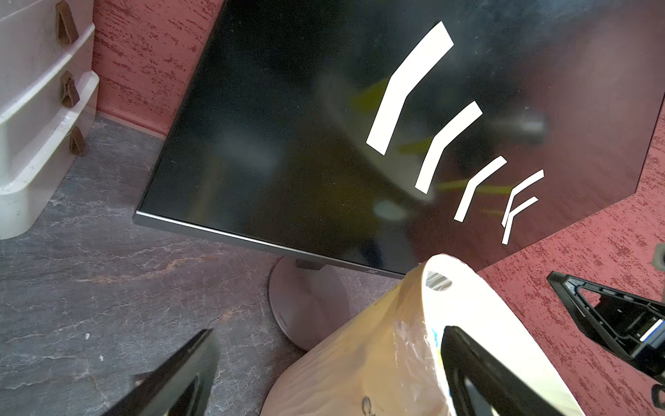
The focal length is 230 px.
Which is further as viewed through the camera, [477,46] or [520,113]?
[520,113]

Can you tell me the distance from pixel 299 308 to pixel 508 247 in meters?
0.413

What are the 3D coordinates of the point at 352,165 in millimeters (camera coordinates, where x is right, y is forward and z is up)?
(18, 193, 31)

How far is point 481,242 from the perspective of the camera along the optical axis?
39.0 centimetres

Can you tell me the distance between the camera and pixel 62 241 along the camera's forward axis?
0.976ft

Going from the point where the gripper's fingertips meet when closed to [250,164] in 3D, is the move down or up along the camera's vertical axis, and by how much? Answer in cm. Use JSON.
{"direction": "up", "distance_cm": 7.9}

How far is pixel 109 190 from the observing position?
1.204 feet

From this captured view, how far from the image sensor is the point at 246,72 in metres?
0.126

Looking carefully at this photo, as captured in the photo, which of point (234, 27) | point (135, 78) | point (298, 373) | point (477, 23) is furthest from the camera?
point (135, 78)

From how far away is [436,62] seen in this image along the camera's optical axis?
0.474 feet

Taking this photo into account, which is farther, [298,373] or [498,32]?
[298,373]

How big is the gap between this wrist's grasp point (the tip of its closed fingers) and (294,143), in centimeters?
11.8

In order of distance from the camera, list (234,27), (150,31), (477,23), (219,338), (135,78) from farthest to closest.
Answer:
1. (135,78)
2. (150,31)
3. (219,338)
4. (477,23)
5. (234,27)

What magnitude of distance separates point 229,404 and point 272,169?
0.314 metres

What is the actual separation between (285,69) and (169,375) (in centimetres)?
13.4

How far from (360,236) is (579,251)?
0.728m

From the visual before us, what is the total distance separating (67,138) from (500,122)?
0.513 metres

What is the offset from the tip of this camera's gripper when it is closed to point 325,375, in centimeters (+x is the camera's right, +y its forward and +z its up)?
(-0.6, 13.9, -10.9)

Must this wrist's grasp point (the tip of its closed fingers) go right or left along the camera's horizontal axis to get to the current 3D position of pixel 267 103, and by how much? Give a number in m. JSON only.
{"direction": "left", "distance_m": 0.038}

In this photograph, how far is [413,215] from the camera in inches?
10.81

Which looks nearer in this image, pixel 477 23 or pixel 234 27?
pixel 234 27

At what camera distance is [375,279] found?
67.4 centimetres

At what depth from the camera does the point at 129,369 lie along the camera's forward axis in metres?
0.269

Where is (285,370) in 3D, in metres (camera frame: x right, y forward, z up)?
(-0.070, 0.363, -0.240)

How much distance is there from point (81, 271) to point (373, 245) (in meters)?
0.370

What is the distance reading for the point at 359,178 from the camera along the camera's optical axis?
0.207 meters

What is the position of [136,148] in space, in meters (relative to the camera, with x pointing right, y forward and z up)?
(-0.365, 0.439, 0.101)
